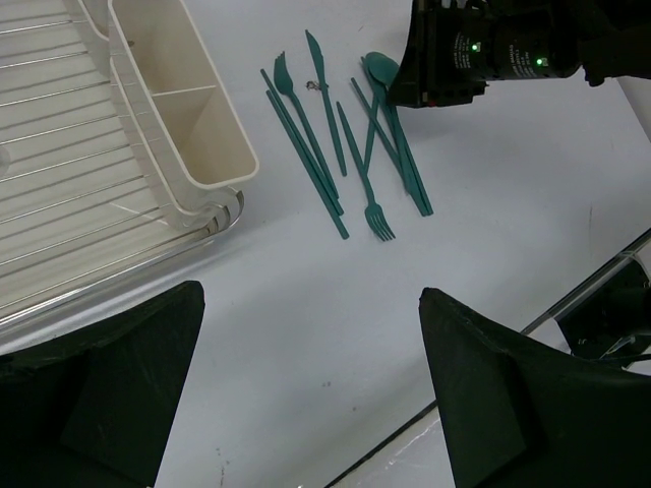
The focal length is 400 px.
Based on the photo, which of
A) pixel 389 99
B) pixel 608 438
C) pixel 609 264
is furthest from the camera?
pixel 609 264

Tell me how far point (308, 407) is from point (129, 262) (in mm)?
219

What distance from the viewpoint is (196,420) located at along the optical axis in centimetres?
36.0

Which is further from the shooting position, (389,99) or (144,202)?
(389,99)

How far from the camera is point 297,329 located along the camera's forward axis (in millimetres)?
409

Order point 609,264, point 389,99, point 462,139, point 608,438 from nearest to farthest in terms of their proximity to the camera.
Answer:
point 608,438
point 389,99
point 462,139
point 609,264

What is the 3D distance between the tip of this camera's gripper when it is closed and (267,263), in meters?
0.267

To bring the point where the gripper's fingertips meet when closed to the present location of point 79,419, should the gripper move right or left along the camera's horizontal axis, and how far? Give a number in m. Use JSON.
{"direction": "left", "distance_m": 0.042}

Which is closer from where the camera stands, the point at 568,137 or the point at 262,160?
the point at 262,160

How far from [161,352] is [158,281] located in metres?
0.279

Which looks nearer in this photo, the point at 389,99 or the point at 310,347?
the point at 310,347

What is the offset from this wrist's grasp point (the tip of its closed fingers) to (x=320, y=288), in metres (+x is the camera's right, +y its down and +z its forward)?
(0.001, 0.027, 0.277)

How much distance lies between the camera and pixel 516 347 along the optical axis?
0.087 meters

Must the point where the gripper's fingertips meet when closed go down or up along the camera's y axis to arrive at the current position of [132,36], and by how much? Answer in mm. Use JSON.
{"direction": "up", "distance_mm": 153}

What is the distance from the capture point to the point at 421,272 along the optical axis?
474 millimetres

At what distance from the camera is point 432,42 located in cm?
36.5

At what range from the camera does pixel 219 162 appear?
27.2cm

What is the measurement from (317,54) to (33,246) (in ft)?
1.197

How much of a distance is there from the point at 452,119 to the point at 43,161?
18.53 inches

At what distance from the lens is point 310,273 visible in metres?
0.426

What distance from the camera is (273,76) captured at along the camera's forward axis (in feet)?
1.494

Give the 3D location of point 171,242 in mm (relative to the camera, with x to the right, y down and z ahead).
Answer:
(-143, -5, 370)

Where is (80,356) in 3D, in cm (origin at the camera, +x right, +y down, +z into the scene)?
(-4.9, 2.2, 7.9)

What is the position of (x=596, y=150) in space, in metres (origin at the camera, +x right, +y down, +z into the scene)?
(0.434, -0.155, 0.632)

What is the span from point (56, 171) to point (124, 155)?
0.188ft

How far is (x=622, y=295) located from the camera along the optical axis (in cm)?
53.7

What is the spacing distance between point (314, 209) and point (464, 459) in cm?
35.7
